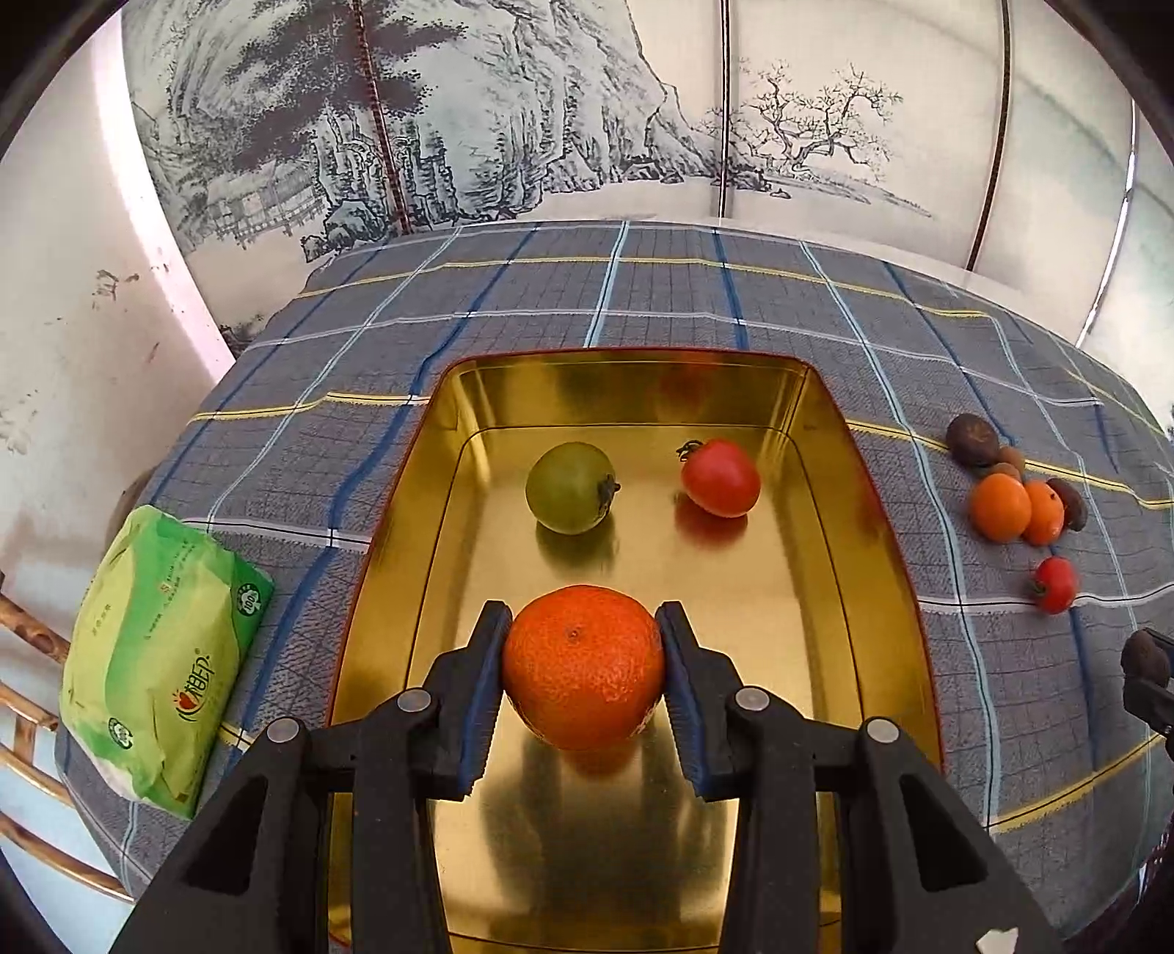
**Question:** If someone blew on the plaid cloth at (291, 455) from the side facing the middle of the photo, which way would it drift in the image, right or left?
**Answer:** left

**Question:** If the arm reached for the image centre instead of the plaid cloth at (291, 455), which way would it need to shift to reach the plaid cloth at (291, 455), left or right?
**Answer:** left

